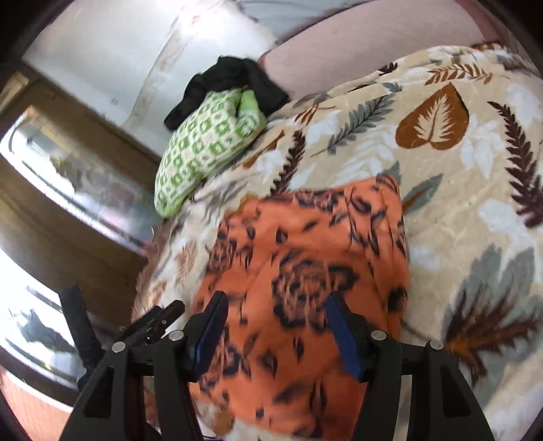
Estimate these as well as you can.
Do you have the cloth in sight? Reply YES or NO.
YES
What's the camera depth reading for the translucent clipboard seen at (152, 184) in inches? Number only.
Not in frame
